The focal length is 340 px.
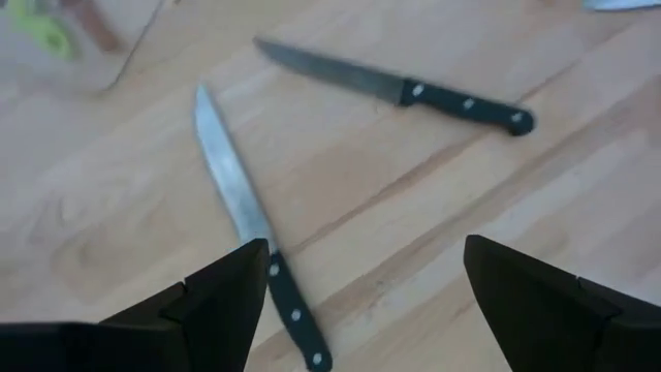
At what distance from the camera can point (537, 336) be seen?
73mm

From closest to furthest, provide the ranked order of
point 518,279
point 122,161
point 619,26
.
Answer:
point 518,279, point 122,161, point 619,26

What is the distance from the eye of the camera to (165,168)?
237mm

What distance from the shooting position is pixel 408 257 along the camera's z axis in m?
0.26

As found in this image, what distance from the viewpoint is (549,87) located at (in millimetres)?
261

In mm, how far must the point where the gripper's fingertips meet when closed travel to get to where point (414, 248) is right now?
162

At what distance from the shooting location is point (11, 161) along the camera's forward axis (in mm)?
227

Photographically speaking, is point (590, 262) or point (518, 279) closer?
point (518, 279)

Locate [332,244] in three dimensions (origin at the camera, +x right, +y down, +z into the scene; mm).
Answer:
(-1, 41, 253)

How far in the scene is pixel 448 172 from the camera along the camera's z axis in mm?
258

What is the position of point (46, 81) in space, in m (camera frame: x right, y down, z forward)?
(-0.194, -0.073, 0.224)

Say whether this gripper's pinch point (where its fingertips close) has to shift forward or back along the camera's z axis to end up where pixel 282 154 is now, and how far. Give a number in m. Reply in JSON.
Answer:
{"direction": "forward", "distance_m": 0.135}

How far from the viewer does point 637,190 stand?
0.27 meters

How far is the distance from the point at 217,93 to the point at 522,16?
237 millimetres

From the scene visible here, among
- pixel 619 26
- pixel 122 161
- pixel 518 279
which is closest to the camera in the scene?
pixel 518 279

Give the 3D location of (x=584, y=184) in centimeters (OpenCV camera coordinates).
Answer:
(20.4, -0.4, 27.0)

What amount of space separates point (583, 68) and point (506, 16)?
7.6 cm

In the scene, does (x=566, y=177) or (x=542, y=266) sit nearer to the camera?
(x=542, y=266)

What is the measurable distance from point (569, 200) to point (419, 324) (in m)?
0.16

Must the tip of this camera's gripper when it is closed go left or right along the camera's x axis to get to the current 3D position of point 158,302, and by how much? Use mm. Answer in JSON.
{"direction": "left", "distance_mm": 45}

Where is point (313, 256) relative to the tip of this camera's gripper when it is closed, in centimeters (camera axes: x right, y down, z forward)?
(-2.5, 3.2, 14.3)

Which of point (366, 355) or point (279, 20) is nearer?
point (279, 20)

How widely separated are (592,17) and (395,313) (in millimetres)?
279

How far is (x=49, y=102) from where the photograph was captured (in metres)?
0.23

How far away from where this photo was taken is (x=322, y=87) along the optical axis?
24.4cm

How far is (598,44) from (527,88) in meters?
0.07

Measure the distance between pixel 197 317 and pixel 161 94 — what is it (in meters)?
0.21
